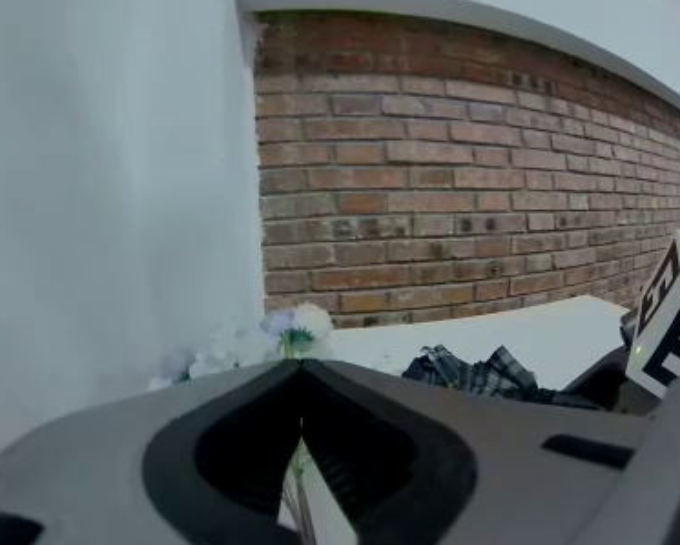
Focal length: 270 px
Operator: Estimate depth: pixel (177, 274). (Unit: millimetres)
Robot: 396 mm
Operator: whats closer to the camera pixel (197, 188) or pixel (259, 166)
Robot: pixel (197, 188)
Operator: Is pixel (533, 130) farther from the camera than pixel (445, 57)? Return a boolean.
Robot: true
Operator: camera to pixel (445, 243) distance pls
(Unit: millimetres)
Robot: 686 mm
